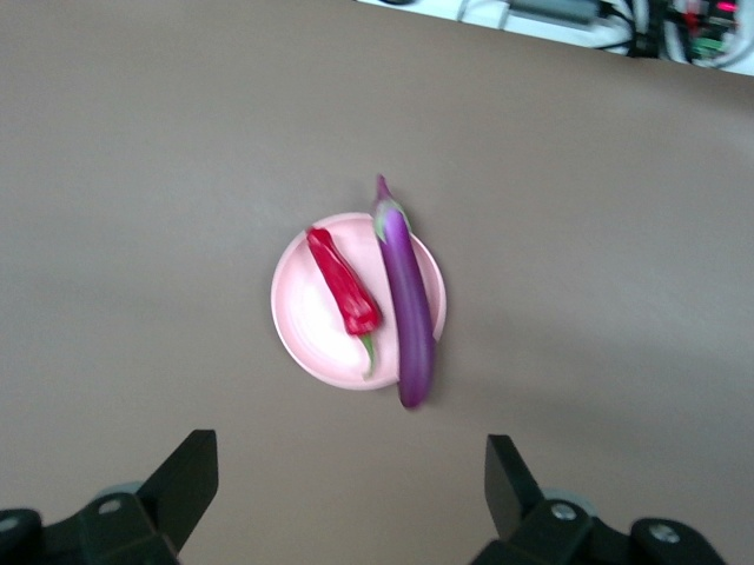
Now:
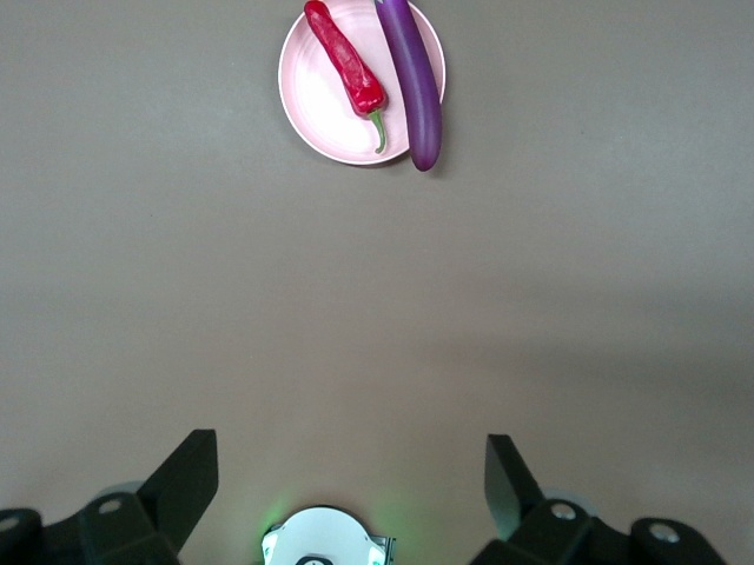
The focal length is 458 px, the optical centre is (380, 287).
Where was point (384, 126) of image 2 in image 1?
[375, 347]
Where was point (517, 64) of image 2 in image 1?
[519, 299]
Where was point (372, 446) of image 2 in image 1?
out of view
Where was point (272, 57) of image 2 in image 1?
[271, 263]
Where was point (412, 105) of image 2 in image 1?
[406, 342]
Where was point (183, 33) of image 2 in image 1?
[186, 230]
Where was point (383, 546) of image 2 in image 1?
out of view
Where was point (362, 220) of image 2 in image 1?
[343, 437]
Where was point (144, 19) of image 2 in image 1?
[150, 213]
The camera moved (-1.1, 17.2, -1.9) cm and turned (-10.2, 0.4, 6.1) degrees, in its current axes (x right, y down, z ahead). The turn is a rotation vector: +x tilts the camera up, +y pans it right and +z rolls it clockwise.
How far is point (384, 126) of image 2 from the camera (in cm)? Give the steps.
Same point in image 1: (375, 347)
Lens distortion: small
Corrected for the turn = (375, 347) rotated by (10.2, -0.4, -6.1) degrees = (374, 266)
Disparity in y = 266 − 126 = 140 px
Pixels from centre = 266 − 287 = -21 px
Depth = (focal length × move down − pixels from centre × move ahead) / disparity = (458 × 17.2 − (-21) × (-1.9)) / 140 = (7877.6 − 39.9) / 140 = 7837.7 / 140 = 56.0 cm
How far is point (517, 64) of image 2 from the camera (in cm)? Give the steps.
Same point in image 1: (519, 299)
Lens distortion: small
Corrected for the turn = (519, 299) rotated by (10.2, -0.4, -6.1) degrees = (514, 202)
Disparity in y = 202 − 64 = 138 px
Pixels from centre = 202 − 287 = -85 px
Depth = (focal length × move down − pixels from centre × move ahead) / disparity = (458 × 17.2 − (-85) × (-1.9)) / 138 = (7877.6 − 161.5) / 138 = 7716.1 / 138 = 55.9 cm
